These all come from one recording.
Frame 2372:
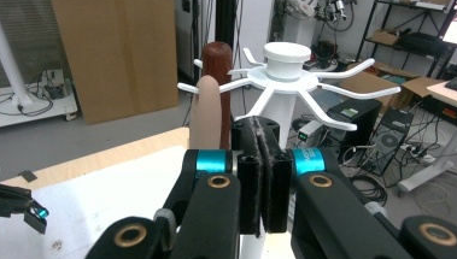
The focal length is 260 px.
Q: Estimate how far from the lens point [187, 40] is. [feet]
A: 7.4 feet
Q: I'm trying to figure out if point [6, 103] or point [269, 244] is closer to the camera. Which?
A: point [269, 244]
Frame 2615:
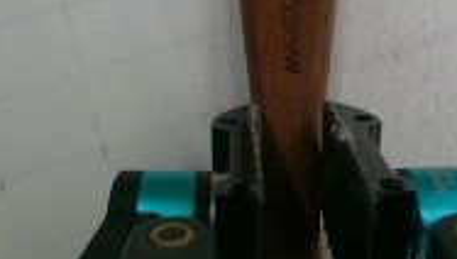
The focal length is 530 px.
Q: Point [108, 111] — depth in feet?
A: 0.4 feet
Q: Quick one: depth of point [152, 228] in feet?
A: 0.2 feet
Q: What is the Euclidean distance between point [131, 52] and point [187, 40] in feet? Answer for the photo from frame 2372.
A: 2.0 feet
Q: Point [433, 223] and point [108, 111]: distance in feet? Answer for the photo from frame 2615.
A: 0.3 feet
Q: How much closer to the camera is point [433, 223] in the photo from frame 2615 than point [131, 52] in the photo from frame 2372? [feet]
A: 5.8 feet
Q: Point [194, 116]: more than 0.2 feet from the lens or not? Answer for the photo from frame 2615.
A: yes
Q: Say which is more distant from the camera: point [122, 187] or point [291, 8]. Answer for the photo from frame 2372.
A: point [291, 8]
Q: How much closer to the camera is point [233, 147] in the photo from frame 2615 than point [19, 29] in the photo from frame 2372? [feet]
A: 6.3 feet
